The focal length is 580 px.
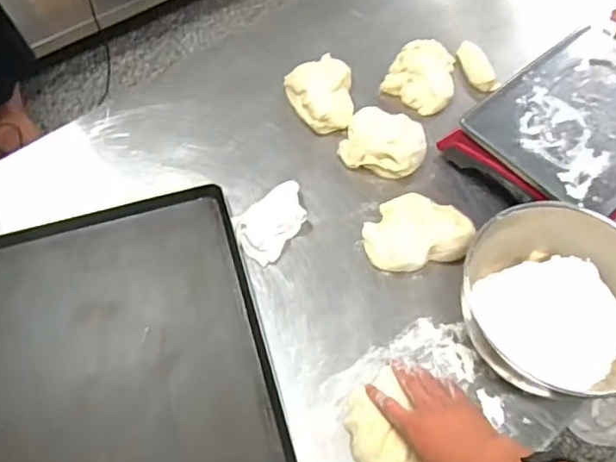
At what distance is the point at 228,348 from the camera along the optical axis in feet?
2.38

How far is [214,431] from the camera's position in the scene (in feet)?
2.27

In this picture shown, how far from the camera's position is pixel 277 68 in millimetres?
950

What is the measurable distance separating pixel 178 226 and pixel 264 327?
0.646ft

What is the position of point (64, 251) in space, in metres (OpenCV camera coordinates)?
(-0.334, 0.028, 0.802)

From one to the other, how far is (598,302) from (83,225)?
696mm

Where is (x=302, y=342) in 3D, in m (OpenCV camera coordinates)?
(-0.006, 0.139, 0.734)

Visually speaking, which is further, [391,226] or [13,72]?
[13,72]

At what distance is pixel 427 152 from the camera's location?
2.879ft

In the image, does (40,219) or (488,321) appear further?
(40,219)

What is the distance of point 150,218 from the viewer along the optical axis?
2.739 ft

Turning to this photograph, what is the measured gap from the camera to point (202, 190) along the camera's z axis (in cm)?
85.1

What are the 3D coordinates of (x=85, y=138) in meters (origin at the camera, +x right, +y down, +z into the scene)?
(-0.350, -0.146, 0.914)

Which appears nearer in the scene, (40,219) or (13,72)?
(40,219)

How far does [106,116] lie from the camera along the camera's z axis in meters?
0.94

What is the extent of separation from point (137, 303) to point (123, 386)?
10.4 cm

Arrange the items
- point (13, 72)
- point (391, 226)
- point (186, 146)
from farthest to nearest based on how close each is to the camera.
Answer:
point (13, 72)
point (186, 146)
point (391, 226)

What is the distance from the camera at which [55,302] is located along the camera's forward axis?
0.76 meters

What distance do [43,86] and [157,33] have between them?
0.42 meters

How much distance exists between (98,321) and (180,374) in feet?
0.43

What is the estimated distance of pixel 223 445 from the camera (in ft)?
2.24

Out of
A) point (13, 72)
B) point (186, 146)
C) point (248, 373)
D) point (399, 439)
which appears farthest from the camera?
point (13, 72)

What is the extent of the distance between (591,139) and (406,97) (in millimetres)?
280
